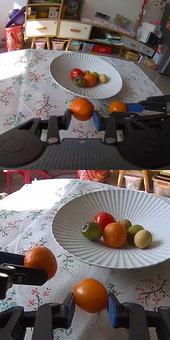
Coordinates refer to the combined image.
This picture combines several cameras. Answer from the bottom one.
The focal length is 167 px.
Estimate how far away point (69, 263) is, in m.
0.242
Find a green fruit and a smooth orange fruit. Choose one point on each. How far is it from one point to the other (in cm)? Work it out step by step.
Green fruit: pixel (91, 230), depth ≈ 23.4 cm
Smooth orange fruit: pixel (91, 295), depth ≈ 13.2 cm
Difference in the image plane ≈ 6.9 cm
Depth difference = 23.4 - 13.2 = 10.2 cm
Distance = √(difference in the image plane² + depth difference²) = √(6.9² + 10.2²) = 12.3 cm
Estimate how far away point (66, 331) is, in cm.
17.3
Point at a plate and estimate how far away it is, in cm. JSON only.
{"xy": [159, 213], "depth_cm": 26.9}
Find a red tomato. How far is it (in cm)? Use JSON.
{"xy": [104, 219], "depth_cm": 25.8}
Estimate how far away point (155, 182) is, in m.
1.041
